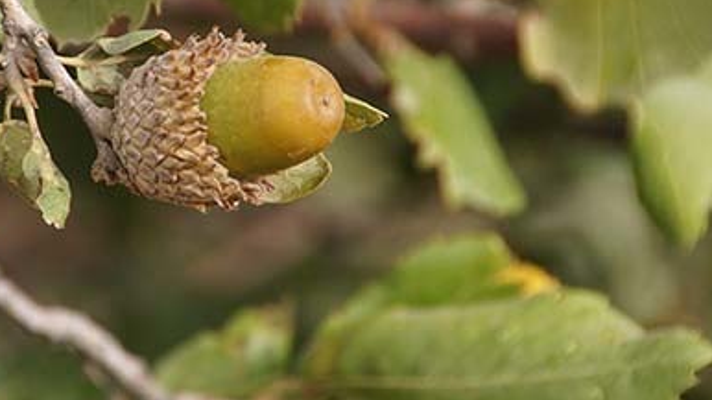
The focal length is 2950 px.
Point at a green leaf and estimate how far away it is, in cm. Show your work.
Position in the image: (515, 375)
Opposite edges: (308, 360), (688, 386)
Apparent size = sqrt((688 - 308)^2 + (386 - 360)^2) = 381 px
Physical size ≈ 4.8 cm
Distance from the camera = focal length * physical size / apparent size = 2950 * 4.8 / 381 = 37.2 cm
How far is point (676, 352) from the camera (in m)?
0.354
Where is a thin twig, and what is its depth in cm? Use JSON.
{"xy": [76, 340], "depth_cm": 38.2}
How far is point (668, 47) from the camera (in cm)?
39.6
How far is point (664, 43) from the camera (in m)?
0.396
